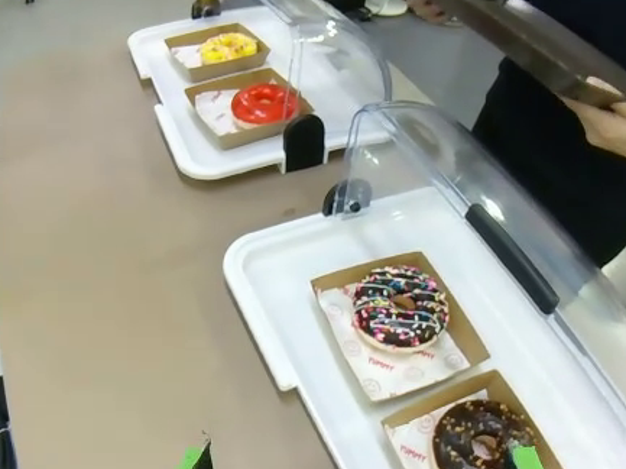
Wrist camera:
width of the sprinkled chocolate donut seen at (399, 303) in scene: 4 inches.
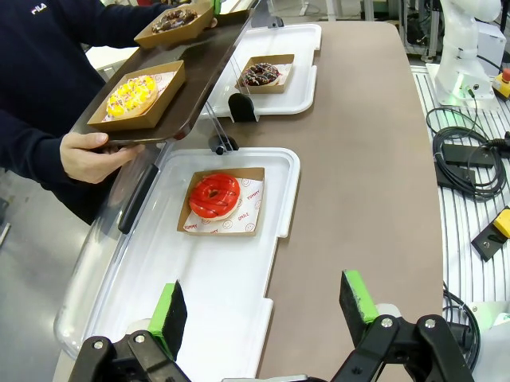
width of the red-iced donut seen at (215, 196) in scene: 3 inches.
